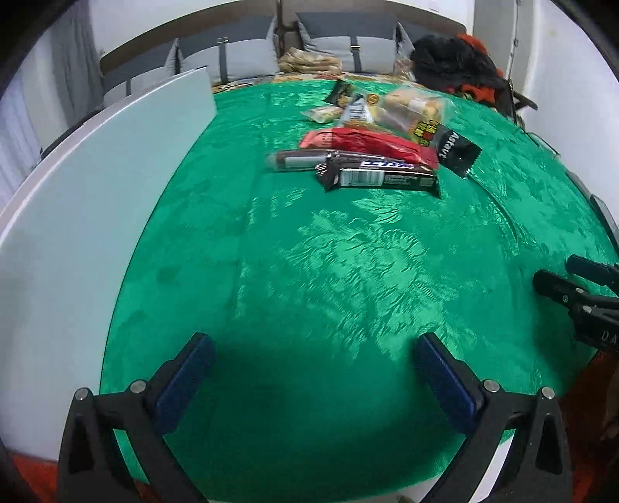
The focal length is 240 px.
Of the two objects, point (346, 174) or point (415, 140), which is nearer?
point (346, 174)

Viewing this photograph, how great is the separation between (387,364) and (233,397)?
0.252ft

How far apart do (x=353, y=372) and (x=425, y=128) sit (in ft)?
0.842

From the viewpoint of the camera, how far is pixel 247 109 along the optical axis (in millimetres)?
344

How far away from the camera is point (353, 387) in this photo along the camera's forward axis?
3.98 inches

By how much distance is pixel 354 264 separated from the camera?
0.470 feet

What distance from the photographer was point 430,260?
143 millimetres

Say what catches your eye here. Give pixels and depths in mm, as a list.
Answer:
- dark chocolate bar (381, 178): 180 mm
- bread bag (412, 108): 234 mm

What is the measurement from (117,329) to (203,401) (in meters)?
0.084

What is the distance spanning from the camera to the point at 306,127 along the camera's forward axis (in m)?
0.272

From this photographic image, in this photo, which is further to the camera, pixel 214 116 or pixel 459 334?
pixel 214 116

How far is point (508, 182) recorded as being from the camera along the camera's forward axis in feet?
0.690

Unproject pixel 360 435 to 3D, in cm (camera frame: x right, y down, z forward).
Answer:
(2.2, 7.7, 8.7)

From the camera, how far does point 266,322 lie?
0.403ft

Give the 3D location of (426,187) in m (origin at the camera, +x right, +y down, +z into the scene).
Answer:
(0.100, -0.068, 0.184)

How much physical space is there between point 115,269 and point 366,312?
0.577 feet

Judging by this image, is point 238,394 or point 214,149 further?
point 214,149

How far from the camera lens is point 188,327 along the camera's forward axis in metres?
0.121
